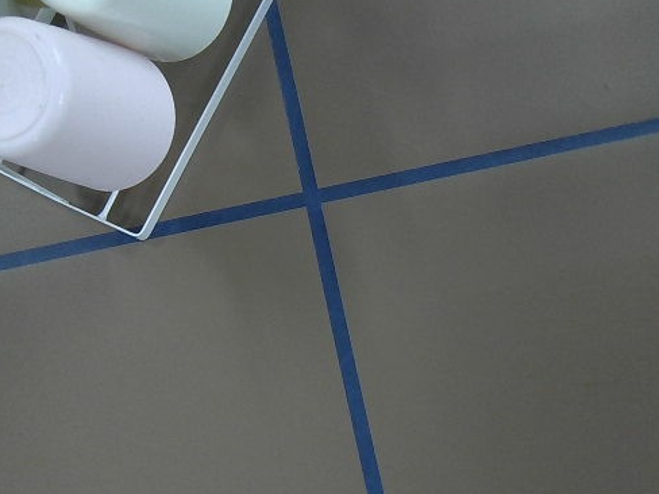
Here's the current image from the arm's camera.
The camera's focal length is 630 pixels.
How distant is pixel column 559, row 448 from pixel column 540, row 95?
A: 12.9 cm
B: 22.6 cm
B
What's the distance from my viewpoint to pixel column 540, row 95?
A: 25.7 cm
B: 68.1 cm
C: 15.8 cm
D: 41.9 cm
D
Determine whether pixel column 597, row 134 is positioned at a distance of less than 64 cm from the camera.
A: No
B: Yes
B
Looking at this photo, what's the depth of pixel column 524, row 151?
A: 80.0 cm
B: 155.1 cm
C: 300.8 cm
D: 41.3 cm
D
